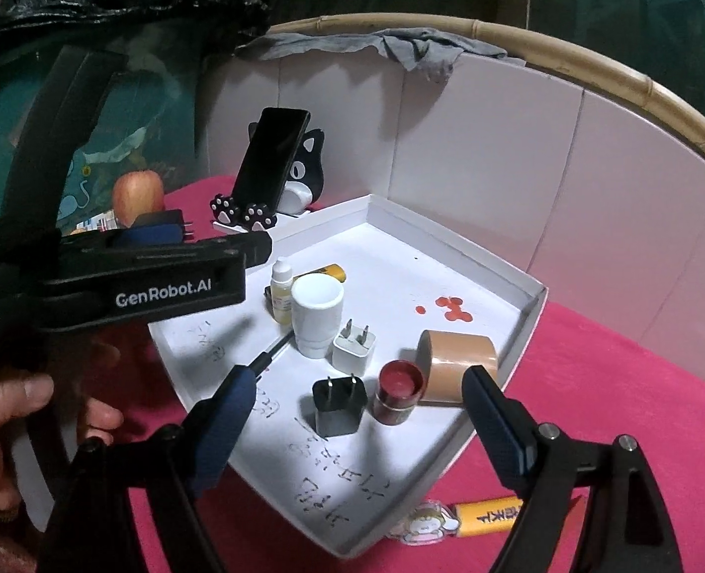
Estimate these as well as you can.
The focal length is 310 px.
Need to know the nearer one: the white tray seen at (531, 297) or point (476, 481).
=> point (476, 481)
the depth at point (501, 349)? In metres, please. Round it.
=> 0.25 metres
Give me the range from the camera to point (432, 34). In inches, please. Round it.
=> 10 inches
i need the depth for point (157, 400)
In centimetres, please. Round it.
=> 18 centimetres
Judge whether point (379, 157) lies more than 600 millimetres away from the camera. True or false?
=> false
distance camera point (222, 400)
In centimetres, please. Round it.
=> 9 centimetres
